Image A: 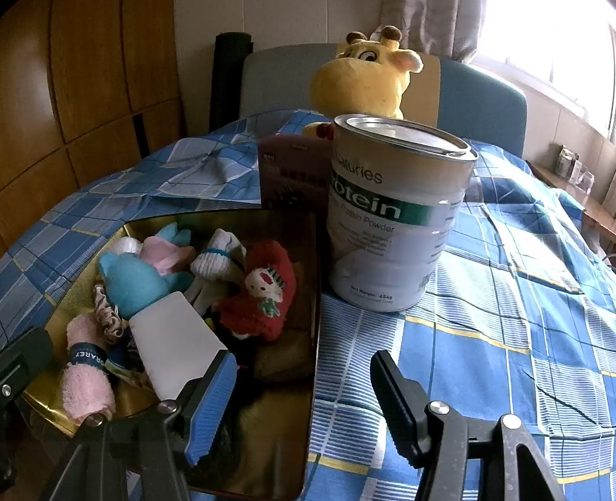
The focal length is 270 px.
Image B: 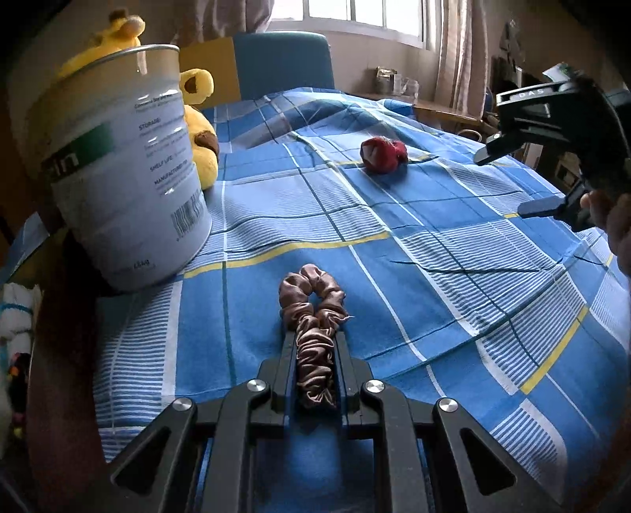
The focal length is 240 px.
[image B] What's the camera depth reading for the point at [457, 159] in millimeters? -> 342
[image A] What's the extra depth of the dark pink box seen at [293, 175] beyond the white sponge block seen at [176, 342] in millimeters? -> 136
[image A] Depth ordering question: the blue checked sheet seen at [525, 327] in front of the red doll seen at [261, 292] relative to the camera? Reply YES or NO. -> NO
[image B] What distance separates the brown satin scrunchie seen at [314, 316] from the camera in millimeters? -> 121
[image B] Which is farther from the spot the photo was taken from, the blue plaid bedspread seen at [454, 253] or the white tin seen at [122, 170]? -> blue plaid bedspread
